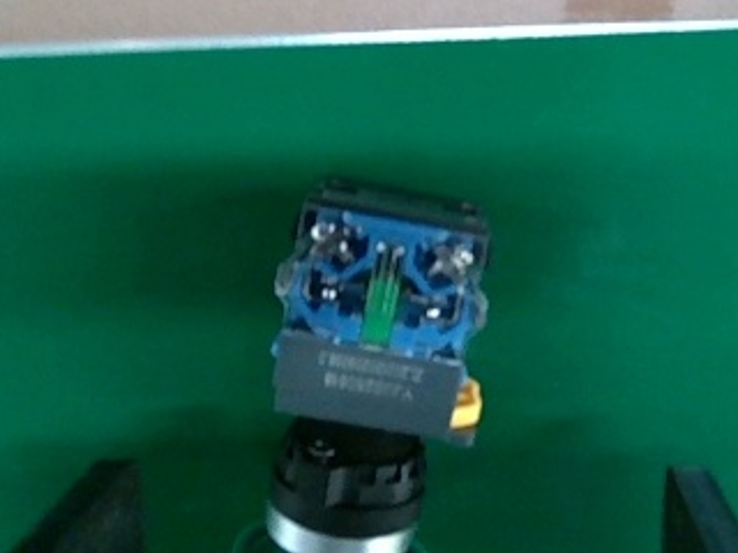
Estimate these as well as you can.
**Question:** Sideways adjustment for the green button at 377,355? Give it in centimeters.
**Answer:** 0.5 cm to the left.

